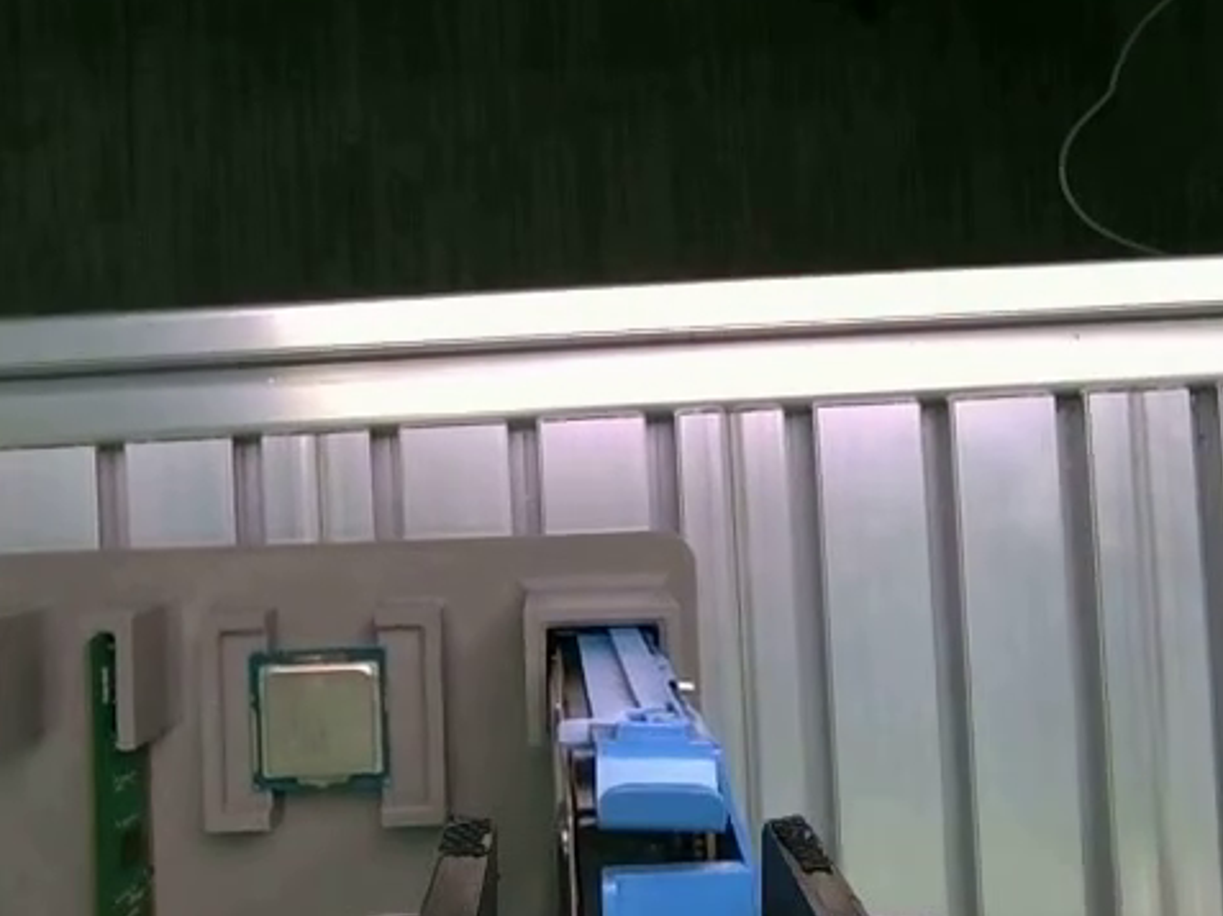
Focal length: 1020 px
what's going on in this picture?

a gripper is reaching toward a grey holder with computer parts and a blue plastic piece in it, sitting on a ridged silver metal surface.

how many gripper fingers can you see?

there are two gripper fingers.

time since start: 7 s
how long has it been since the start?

7 seconds

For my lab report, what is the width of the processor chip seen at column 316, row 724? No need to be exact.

35 mm

